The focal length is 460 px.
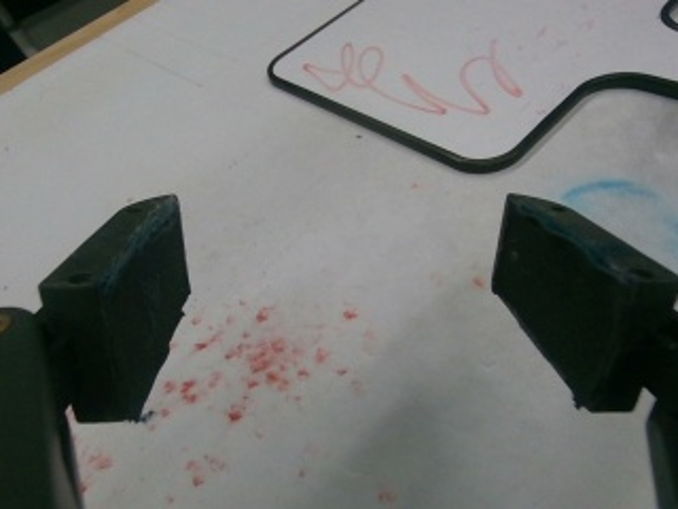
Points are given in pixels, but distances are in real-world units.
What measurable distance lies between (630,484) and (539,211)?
0.075 meters

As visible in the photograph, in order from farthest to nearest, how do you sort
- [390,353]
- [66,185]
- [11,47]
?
[11,47], [66,185], [390,353]

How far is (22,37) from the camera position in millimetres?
1322

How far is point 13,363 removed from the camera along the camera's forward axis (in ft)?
0.199

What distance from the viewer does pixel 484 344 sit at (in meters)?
0.145

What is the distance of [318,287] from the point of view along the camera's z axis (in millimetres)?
170

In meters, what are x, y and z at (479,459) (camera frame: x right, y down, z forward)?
(0.038, 0.055, 0.126)

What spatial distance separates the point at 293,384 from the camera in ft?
0.485

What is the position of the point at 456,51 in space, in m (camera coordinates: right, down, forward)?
(0.060, -0.104, 0.238)

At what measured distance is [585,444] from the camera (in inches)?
4.88

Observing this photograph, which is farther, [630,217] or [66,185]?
[66,185]

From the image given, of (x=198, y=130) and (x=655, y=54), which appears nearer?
(x=655, y=54)

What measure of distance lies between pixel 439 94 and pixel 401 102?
18 mm

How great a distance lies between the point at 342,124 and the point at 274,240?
76 millimetres

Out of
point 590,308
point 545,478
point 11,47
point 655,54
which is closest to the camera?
point 590,308

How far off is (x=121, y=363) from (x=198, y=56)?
0.278 m

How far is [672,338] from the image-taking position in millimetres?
77

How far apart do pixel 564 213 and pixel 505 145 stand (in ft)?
0.335

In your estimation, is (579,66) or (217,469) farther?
(579,66)

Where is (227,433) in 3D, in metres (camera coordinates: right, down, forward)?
(-0.035, 0.056, 0.141)

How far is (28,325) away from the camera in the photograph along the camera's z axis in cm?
6.8

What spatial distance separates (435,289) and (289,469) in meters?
0.075

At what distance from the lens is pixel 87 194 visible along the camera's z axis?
0.760 ft
